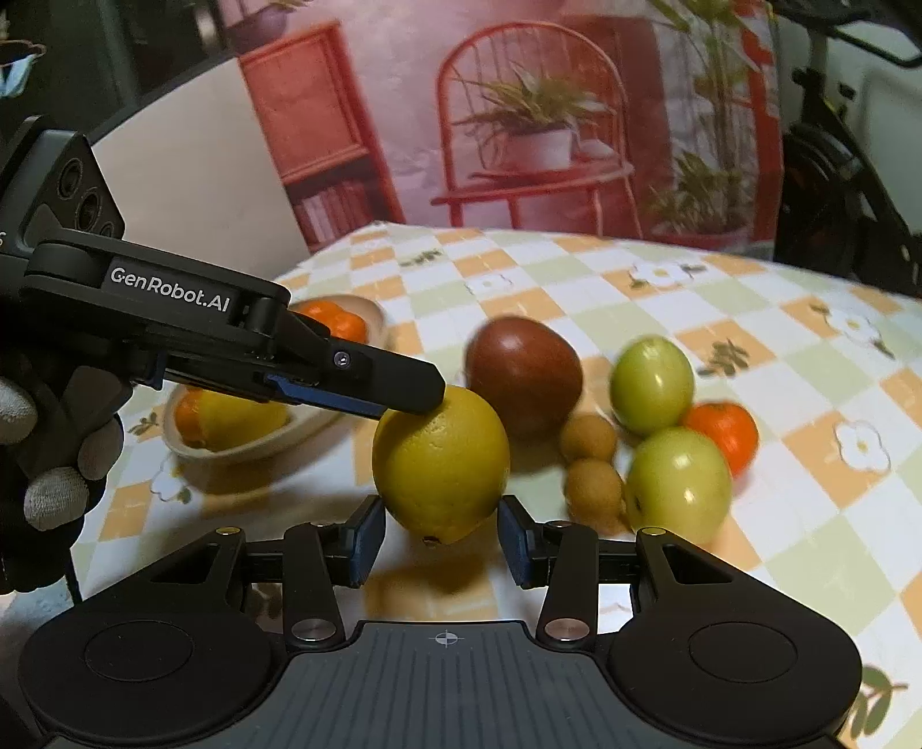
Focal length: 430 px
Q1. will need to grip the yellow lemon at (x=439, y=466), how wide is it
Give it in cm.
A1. 4.7cm

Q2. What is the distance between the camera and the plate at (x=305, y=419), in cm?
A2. 23.6cm

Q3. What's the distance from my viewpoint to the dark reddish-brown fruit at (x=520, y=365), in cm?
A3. 18.9cm

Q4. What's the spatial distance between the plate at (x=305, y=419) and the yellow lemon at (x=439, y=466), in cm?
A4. 12.9cm

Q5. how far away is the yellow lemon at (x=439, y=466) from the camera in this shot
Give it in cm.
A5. 13.4cm

